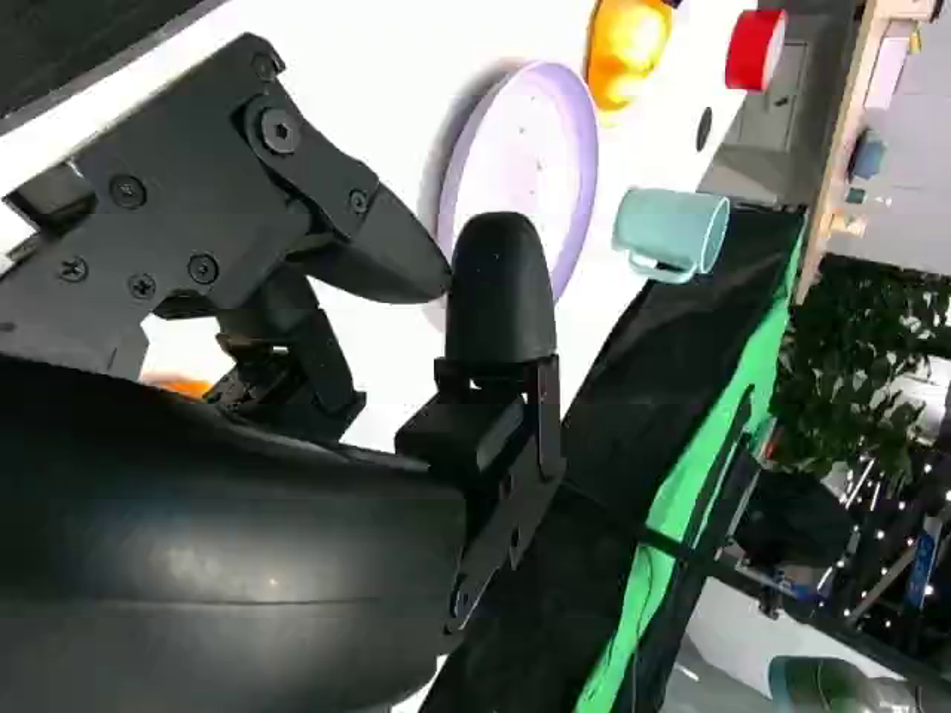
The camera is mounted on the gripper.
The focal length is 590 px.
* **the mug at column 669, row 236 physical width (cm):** 12
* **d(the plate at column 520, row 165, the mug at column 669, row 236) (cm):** 23
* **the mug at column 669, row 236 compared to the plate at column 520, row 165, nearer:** plate
